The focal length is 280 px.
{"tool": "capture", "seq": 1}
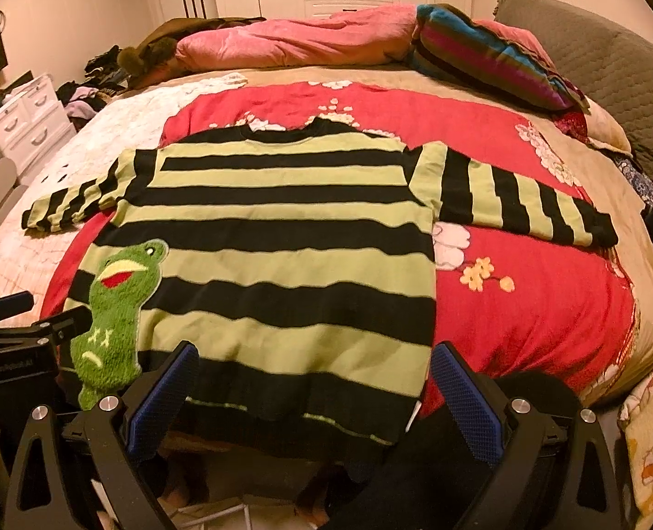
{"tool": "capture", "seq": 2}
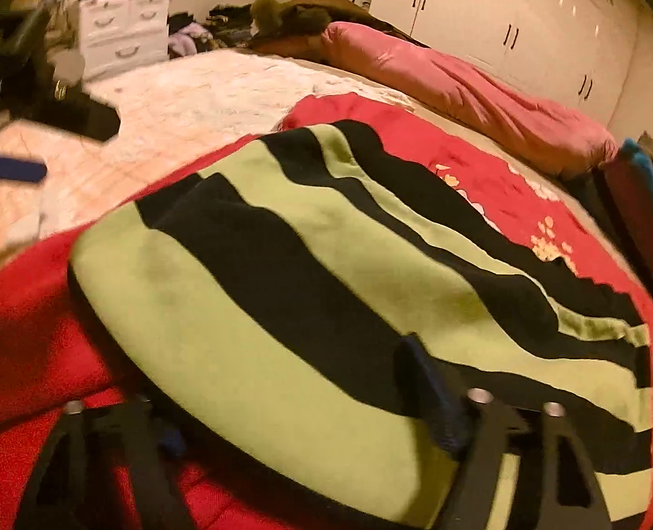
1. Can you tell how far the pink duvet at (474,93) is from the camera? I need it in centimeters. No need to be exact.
approx. 55 centimeters
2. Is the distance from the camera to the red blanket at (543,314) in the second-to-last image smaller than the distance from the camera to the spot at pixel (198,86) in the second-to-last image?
yes
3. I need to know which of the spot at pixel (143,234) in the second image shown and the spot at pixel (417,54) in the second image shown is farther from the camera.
the spot at pixel (417,54) in the second image shown
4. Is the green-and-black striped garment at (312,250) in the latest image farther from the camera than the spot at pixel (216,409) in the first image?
no
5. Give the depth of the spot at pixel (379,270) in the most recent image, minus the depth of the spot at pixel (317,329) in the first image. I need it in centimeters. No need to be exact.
-11 centimeters
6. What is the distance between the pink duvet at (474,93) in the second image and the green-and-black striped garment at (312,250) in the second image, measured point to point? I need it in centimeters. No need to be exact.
approx. 72 centimeters
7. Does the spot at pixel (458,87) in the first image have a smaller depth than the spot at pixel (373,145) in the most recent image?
no
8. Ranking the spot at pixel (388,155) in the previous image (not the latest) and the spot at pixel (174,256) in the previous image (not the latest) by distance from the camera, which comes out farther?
the spot at pixel (388,155) in the previous image (not the latest)
